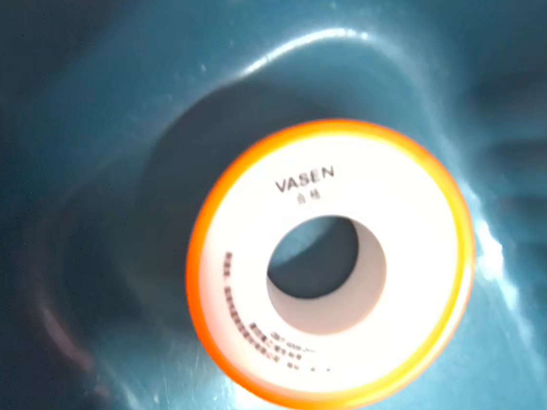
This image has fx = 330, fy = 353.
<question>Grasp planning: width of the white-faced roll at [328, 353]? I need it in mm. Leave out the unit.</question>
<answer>66</answer>
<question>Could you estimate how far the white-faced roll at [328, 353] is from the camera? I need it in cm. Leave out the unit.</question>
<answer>8.3</answer>
